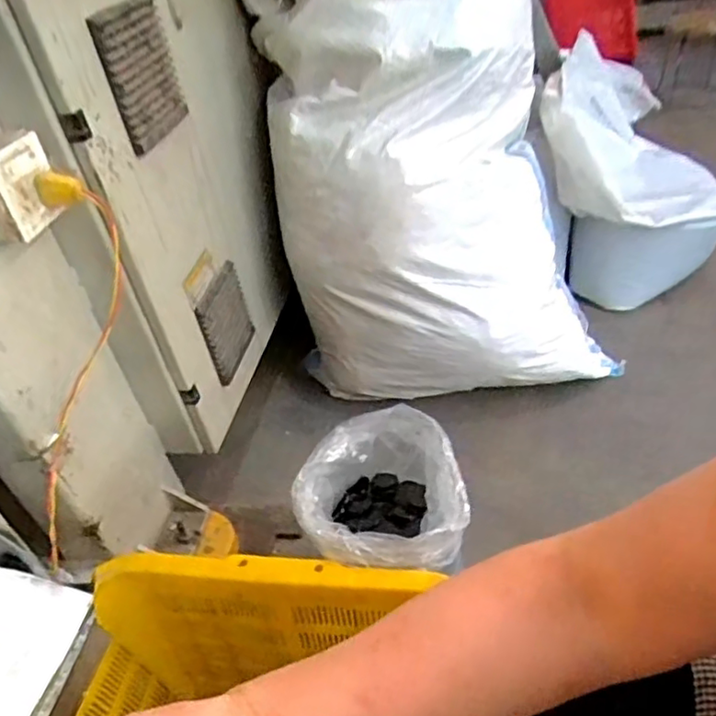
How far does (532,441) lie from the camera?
3.484 ft

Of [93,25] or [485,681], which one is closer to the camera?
[485,681]

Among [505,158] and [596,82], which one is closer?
[505,158]

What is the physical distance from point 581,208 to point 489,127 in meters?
0.377

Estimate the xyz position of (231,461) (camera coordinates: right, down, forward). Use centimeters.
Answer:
(-22.6, 18.8, 110.2)

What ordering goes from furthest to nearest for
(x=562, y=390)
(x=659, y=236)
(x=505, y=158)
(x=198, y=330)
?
(x=659, y=236) > (x=562, y=390) > (x=505, y=158) > (x=198, y=330)

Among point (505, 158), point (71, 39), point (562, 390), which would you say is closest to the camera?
point (71, 39)

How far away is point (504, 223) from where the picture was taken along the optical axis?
1.004 meters

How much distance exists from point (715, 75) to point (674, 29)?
0.300m

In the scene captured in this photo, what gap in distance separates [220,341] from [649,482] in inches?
28.20

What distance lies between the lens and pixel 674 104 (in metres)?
2.080

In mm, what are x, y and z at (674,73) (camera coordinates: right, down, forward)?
(1057, -944, 2057)

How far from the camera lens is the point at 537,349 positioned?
3.426 feet

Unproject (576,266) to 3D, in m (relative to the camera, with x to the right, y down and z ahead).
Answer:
(0.456, -0.190, 1.272)

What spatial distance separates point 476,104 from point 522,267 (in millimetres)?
271

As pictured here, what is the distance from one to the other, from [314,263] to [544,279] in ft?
1.338

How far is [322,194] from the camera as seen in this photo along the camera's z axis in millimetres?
959

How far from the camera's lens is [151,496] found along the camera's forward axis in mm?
921

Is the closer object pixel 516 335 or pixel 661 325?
pixel 516 335

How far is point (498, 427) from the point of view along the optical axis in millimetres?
1082

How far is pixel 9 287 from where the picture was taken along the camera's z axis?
661 millimetres

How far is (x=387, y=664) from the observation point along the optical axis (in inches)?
12.89

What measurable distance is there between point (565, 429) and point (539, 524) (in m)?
0.234
